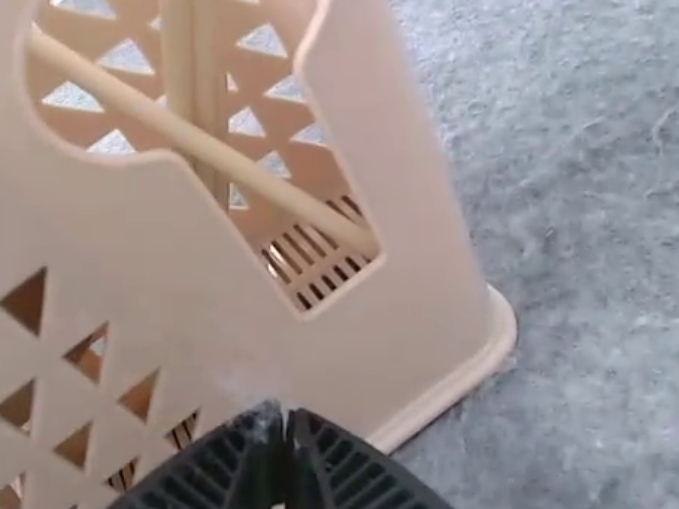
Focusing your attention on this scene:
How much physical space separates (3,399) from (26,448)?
0.044 feet

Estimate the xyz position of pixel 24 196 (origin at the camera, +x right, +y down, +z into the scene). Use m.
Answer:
(-0.048, -0.009, 0.104)

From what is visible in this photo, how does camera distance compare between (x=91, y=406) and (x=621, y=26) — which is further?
(x=621, y=26)

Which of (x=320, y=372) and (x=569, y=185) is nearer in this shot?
(x=320, y=372)

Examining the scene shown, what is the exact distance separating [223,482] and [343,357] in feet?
0.180

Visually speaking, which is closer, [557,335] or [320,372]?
[320,372]

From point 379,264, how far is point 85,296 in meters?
0.060

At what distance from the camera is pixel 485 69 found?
26.6cm

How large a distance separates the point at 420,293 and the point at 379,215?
0.087ft

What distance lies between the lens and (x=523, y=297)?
188 mm

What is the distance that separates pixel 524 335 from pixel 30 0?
138mm

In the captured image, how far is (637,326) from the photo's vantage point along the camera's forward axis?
0.553 ft

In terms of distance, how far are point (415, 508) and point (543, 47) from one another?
21.2cm

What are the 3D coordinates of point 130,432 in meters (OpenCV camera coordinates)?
(-0.044, 0.037, 0.138)

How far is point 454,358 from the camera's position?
17.5cm

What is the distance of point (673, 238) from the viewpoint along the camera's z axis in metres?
0.182

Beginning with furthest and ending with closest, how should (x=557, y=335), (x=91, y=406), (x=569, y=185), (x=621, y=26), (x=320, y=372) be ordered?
(x=621, y=26) → (x=569, y=185) → (x=557, y=335) → (x=320, y=372) → (x=91, y=406)

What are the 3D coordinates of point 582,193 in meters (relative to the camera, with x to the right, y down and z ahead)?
(0.073, -0.018, 0.205)

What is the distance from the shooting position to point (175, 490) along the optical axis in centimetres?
10.0

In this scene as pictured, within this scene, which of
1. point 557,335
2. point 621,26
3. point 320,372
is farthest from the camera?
point 621,26

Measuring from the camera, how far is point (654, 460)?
0.477ft

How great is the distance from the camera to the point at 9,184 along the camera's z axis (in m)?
0.102

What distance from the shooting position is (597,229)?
194 mm
